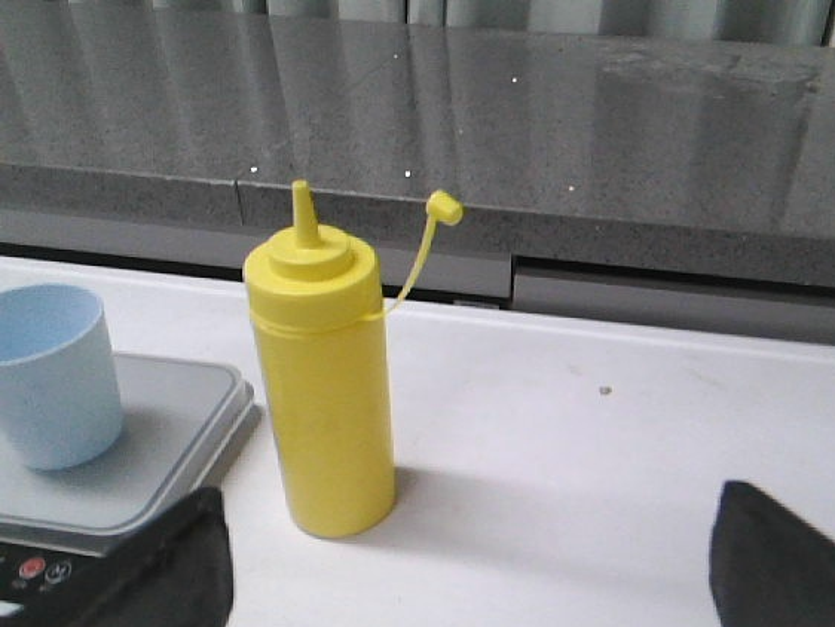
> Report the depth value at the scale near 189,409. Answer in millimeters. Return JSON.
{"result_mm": 446}
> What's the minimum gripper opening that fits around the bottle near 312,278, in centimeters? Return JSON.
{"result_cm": 6}
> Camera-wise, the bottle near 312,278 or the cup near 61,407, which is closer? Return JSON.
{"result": "bottle"}
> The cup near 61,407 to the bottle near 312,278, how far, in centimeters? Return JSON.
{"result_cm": 16}
